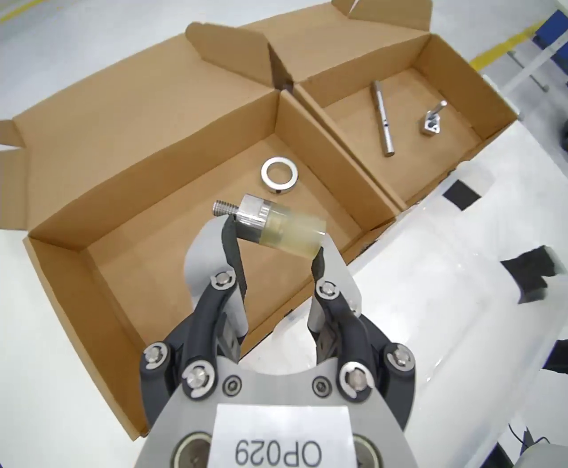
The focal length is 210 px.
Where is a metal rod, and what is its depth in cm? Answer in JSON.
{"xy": [382, 118], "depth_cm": 33.5}
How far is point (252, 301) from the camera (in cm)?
24.5
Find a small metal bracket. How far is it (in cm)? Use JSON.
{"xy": [430, 123], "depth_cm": 33.9}
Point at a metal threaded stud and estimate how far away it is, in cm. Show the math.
Location: (270, 222)
Endpoints: (213, 205), (321, 241)
Apparent size = √((321 − 213)² + (241 − 205)²) = 114 px
True size ≈ 6.8 cm
Distance = focal length × true size / apparent size = 210 × 6.8 / 114 = 12.5 cm
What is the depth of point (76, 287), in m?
0.198
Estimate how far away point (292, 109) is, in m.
0.257
